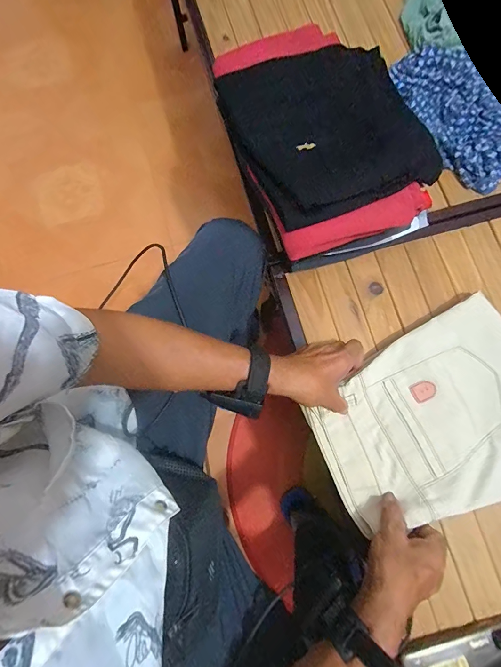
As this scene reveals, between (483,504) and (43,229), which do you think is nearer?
(483,504)

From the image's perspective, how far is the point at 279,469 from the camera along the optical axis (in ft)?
2.620

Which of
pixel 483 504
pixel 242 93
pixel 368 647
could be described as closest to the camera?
pixel 368 647

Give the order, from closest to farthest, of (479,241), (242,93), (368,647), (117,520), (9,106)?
(117,520), (368,647), (242,93), (479,241), (9,106)

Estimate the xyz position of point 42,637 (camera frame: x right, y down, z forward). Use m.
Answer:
(-0.124, 0.181, 0.195)

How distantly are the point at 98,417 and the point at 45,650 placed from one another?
0.228m

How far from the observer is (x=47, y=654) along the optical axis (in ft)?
0.630

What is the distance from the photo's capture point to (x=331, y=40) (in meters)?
0.507

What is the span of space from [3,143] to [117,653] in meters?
1.309

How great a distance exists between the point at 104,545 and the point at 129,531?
0.020 metres

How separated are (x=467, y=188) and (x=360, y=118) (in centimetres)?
22.9

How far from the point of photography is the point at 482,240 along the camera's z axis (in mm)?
534

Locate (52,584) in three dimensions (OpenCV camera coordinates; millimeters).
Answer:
(-130, 165, 215)

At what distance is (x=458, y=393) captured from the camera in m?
0.455

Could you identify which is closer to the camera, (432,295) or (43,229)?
(432,295)

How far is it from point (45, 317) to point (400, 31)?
791mm

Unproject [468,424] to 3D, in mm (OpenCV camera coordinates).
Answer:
(298, 125, 449)

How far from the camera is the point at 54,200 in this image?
955 millimetres

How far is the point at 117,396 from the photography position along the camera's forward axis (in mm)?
409

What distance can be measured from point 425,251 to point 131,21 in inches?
54.31

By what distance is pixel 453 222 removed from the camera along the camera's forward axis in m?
0.539

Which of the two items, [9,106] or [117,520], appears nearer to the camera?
[117,520]

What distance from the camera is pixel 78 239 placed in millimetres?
927
